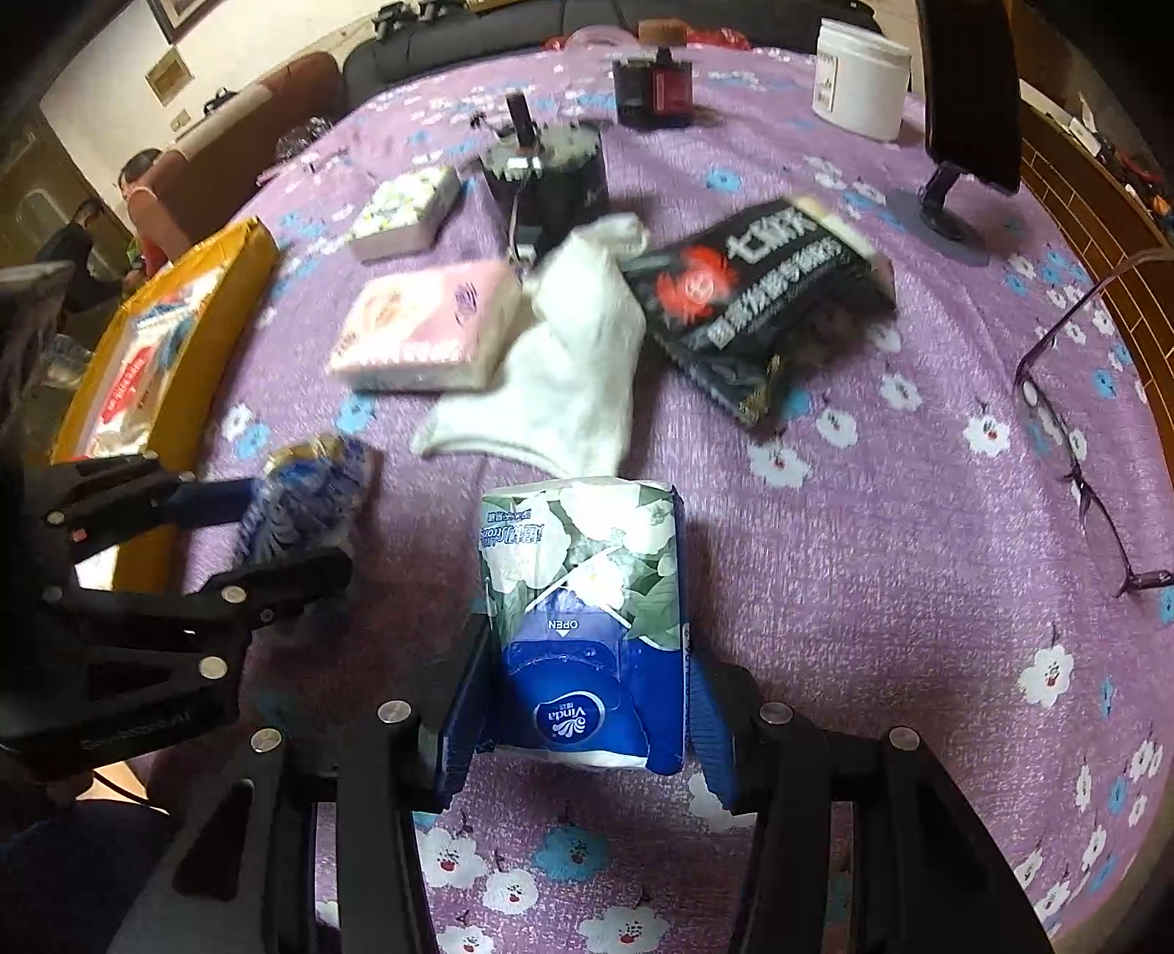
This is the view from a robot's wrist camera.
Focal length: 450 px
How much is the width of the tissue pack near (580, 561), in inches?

Roughly 1.9 in.

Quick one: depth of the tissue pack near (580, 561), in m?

It's about 0.110 m away.

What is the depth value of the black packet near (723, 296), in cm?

13.5 cm, roughly.

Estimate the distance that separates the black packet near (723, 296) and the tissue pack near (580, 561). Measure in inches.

Around 4.0 in, point to point.

